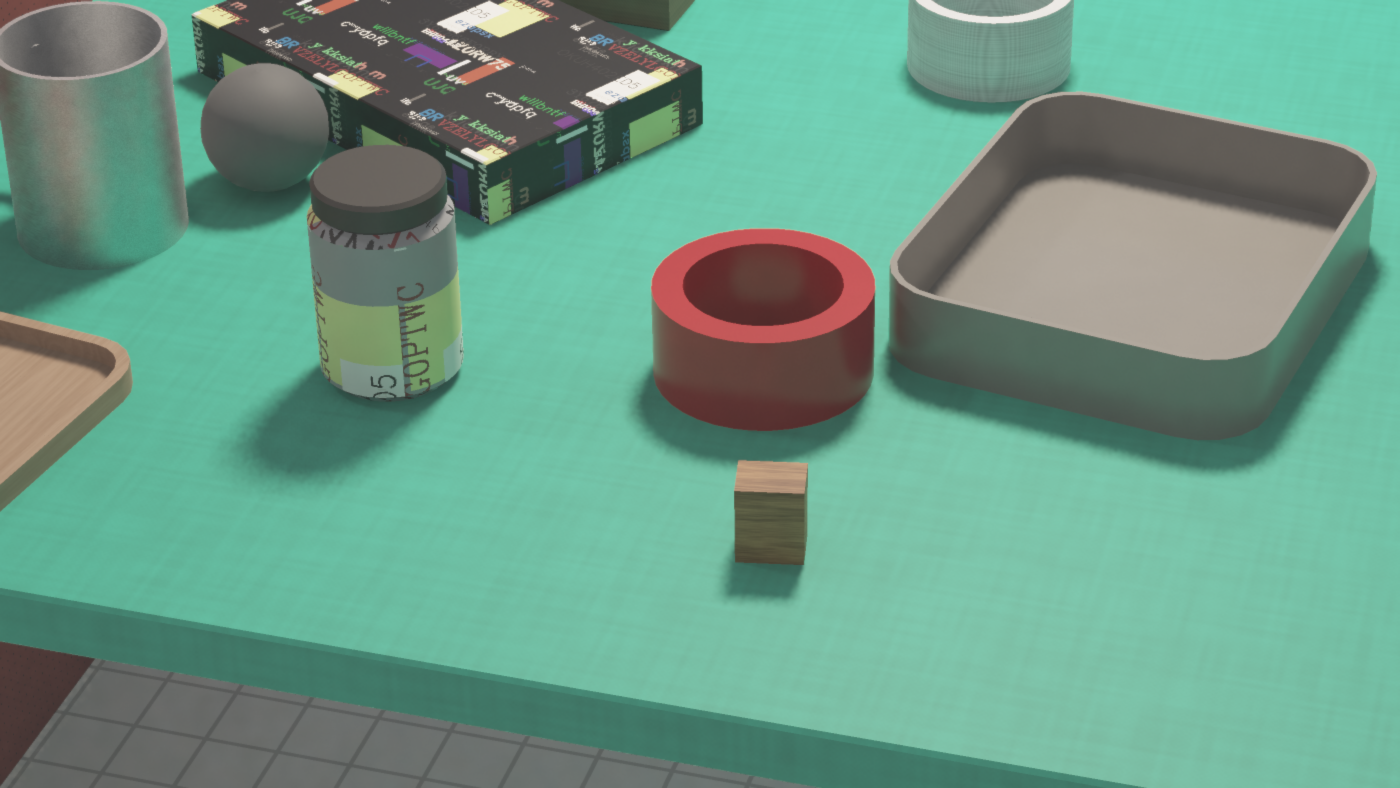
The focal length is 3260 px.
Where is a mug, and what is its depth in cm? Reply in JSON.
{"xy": [91, 135], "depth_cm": 160.6}
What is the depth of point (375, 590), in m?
1.412
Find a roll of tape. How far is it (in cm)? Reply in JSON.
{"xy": [763, 358], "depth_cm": 149.2}
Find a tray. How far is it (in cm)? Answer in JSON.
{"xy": [1133, 264], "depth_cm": 163.0}
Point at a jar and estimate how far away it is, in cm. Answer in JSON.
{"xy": [385, 272], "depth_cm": 149.4}
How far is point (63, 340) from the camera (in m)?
1.570
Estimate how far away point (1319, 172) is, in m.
1.659
